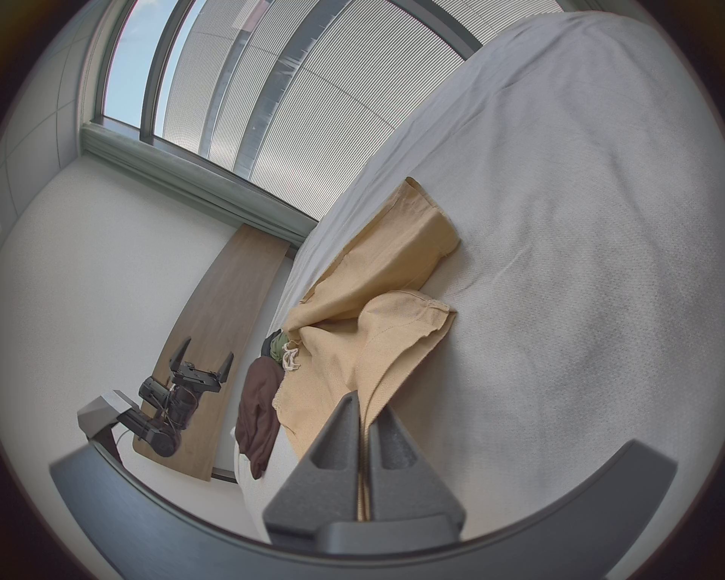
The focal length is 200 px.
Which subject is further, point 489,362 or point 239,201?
point 239,201

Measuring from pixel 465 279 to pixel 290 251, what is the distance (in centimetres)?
141.9

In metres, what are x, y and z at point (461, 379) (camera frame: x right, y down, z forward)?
(0.073, 0.064, 0.126)

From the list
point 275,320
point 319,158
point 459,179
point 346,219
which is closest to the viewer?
point 459,179

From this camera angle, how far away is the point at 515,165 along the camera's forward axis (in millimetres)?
146

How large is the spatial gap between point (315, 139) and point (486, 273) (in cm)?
122.9

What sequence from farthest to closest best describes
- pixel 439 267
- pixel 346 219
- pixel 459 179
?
1. pixel 346 219
2. pixel 459 179
3. pixel 439 267

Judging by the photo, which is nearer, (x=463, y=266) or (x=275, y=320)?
(x=463, y=266)

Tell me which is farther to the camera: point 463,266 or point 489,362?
point 463,266

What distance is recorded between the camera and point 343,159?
1027mm

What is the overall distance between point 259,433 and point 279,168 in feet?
4.47

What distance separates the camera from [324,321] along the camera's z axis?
258 millimetres

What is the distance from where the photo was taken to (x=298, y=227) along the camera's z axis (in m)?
1.29

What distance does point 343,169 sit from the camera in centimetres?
107.5

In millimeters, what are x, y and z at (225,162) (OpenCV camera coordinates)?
(-939, -883, 1031)

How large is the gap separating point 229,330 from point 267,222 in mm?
763

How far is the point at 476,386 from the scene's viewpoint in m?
0.11

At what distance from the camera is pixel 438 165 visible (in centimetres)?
27.5

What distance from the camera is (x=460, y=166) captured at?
226 millimetres

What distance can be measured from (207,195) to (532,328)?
1.62 metres

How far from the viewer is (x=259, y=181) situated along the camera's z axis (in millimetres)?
1145

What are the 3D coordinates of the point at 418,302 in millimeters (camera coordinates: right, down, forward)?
(47, 9, 158)

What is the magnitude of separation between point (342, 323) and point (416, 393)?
12.8cm
